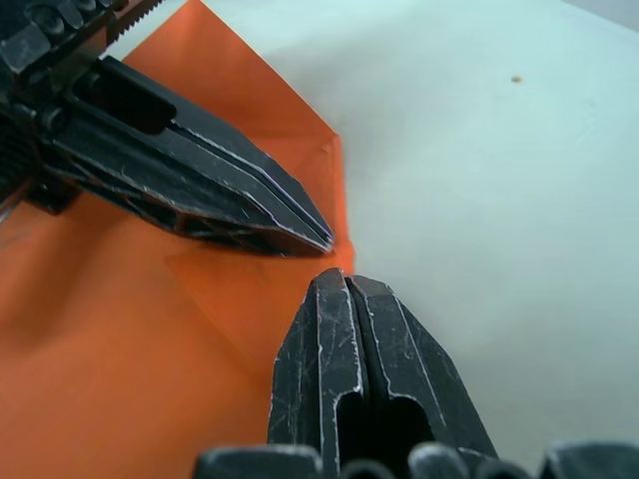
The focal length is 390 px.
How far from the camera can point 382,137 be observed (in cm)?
13.5

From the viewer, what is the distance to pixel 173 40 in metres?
0.133

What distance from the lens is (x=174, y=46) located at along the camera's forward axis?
0.132 meters

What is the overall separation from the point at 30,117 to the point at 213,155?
1.51 inches

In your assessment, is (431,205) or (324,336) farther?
(431,205)

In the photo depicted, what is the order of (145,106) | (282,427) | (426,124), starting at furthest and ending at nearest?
(426,124)
(145,106)
(282,427)

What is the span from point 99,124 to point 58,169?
16 millimetres

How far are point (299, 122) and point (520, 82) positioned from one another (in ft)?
0.280

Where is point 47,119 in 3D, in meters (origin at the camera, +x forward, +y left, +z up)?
(0.084, 0.060, 0.026)

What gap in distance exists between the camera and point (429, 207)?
119 mm

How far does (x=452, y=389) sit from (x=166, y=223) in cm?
8.2

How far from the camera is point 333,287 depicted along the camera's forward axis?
81mm

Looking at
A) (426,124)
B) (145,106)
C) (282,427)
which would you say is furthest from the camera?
(426,124)

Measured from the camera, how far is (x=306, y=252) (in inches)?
4.30

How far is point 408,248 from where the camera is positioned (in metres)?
0.112

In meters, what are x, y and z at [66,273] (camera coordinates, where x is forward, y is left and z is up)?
(0.113, 0.074, -0.011)

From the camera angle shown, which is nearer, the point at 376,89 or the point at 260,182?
the point at 260,182

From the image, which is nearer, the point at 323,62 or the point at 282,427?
the point at 282,427

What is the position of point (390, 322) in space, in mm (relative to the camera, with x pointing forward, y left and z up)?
(69, -13, -15)

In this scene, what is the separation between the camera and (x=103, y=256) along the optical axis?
114mm

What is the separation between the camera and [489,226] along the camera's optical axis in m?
0.114

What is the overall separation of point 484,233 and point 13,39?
12.0cm
